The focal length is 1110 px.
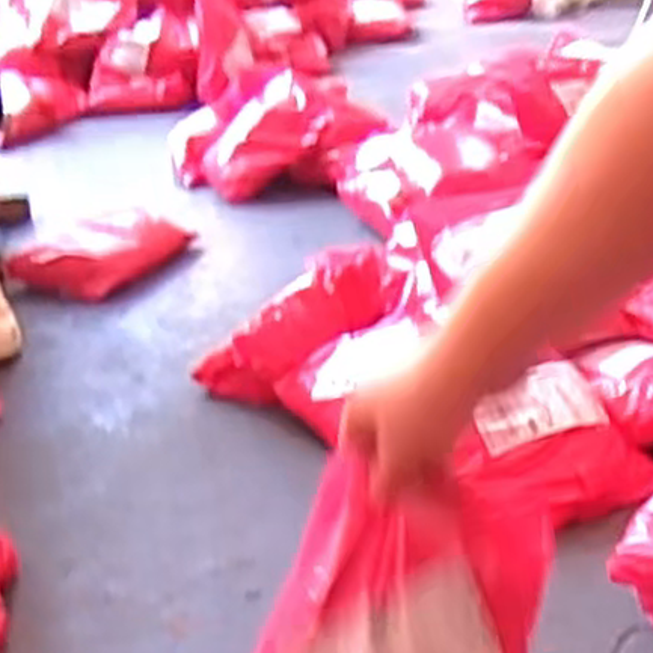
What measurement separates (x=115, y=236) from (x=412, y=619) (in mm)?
1105

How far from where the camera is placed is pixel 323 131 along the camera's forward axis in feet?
6.240

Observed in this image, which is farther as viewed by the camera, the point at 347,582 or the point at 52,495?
the point at 52,495

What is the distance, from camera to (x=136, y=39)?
97.16 inches

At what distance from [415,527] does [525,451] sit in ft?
1.374

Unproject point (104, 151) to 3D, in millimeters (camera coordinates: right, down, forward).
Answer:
(-462, -357, 2349)

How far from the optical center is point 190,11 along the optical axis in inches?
99.33

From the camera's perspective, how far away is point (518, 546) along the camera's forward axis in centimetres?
62.0

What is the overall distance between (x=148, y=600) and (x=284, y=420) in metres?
0.338

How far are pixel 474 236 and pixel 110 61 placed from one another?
1440mm

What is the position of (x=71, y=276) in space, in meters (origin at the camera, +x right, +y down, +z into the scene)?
(-0.361, -0.068, 1.577)

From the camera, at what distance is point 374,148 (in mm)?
1788

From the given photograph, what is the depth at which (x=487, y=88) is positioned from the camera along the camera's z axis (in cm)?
204.0

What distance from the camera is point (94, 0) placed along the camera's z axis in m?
2.504

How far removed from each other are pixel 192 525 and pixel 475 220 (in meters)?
0.451

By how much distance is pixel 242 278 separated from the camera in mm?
1592

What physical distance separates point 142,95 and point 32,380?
123.5 centimetres

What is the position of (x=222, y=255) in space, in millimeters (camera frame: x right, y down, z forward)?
(-155, -102, 1659)

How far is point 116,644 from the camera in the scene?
2.862 feet
